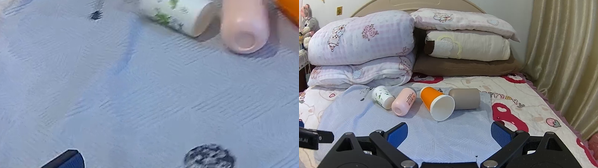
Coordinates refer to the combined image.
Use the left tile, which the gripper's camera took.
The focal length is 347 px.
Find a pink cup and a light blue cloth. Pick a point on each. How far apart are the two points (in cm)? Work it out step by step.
Pink cup: at (242, 14), depth: about 41.2 cm
Light blue cloth: at (186, 102), depth: about 38.4 cm
Gap across the image: about 12.4 cm
Depth gap = 41.2 - 38.4 = 2.8 cm
Straight-line distance = sqrt(gap across the image^2 + depth gap^2) = sqrt(12.4^2 + 2.8^2) = 12.7 cm
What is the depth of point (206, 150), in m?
0.342
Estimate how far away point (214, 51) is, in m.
0.440
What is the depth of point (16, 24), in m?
0.463
